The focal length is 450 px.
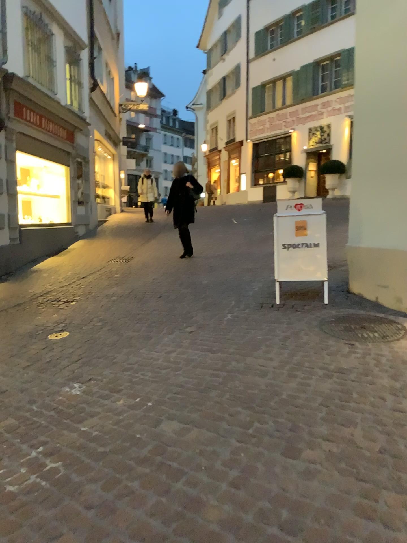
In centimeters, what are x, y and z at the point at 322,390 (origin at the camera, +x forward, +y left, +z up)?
(276, -73, -76)

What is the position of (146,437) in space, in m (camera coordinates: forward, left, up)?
(2.40, 0.30, -0.91)

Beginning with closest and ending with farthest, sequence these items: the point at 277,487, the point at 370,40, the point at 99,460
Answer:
the point at 277,487 < the point at 99,460 < the point at 370,40

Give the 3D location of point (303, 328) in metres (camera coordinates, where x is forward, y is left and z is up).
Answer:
(3.90, -0.87, -0.55)

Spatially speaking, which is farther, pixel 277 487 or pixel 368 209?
pixel 368 209

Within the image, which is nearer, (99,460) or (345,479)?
(345,479)

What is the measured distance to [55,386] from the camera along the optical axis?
10.2ft

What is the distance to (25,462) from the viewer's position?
2268 millimetres

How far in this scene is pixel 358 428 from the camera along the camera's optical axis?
2.32m

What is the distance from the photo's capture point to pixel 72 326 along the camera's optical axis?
4.35m

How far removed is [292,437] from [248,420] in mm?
283

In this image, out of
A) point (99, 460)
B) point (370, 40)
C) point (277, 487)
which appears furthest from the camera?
point (370, 40)

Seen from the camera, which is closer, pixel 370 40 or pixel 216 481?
pixel 216 481

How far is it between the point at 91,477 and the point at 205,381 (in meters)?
1.07

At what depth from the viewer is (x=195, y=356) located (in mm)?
3461

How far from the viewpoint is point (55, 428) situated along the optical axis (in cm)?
256

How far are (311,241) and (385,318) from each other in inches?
42.5

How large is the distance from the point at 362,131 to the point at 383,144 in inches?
10.1

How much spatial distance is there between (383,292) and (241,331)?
1614mm

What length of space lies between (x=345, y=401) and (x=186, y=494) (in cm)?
115

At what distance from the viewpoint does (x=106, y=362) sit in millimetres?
3459

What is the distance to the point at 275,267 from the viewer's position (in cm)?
475

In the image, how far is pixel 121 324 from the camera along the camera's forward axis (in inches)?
170
